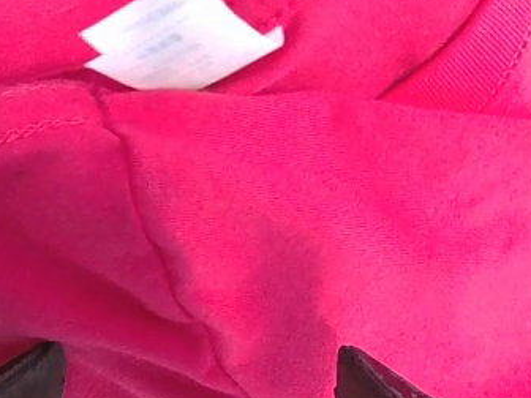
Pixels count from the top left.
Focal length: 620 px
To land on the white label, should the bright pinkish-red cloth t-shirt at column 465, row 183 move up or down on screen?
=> up
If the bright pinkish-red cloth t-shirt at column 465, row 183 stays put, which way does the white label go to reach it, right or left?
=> right
